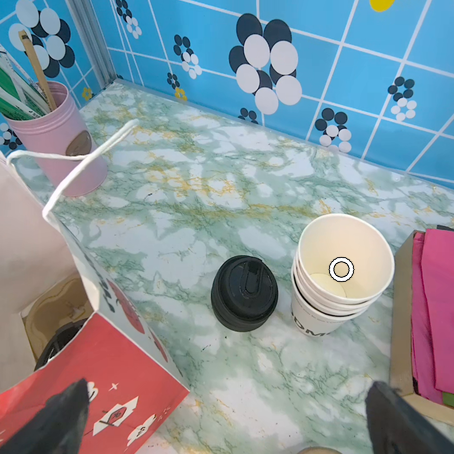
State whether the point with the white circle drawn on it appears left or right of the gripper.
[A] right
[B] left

[A]

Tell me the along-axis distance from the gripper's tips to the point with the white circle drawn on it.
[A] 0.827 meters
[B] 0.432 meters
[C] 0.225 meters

[C]

